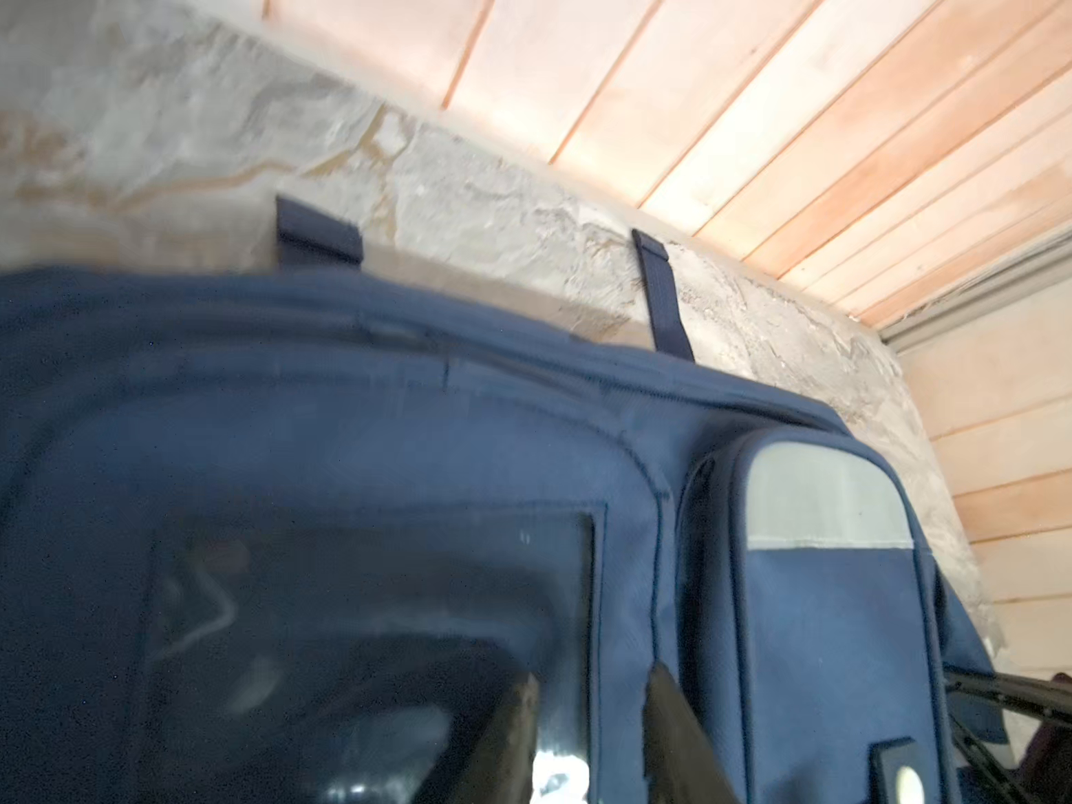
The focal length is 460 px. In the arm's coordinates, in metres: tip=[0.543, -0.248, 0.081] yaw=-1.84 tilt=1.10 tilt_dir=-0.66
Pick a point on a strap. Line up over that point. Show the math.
Strap: pixel (316, 239)
Where the gripper would land: (544, 693)
Error right in the picture ≈ -0.071 m
Error up in the picture ≈ 0.125 m
Picture right, in the arm's axes = (cos(yaw), sin(yaw)) = (cos(-1.84), sin(-1.84)) = (-0.266, -0.964)
Picture up, in the arm's axes = (-sin(yaw), cos(yaw)) = (0.964, -0.266)
Move = error right × picture right + error up × picture up = -0.071 × (-0.266, -0.964) + 0.125 × (0.964, -0.266) = (0.139, 0.035) m
Goal = tip + move = (0.543, -0.248) + (0.139, 0.035) = (0.682, -0.213) m
Length of the move = √(0.139² + 0.035²) = 0.143 m
Already lined up (within 0.02 m)? 0.143 ≥ 0.02, so no
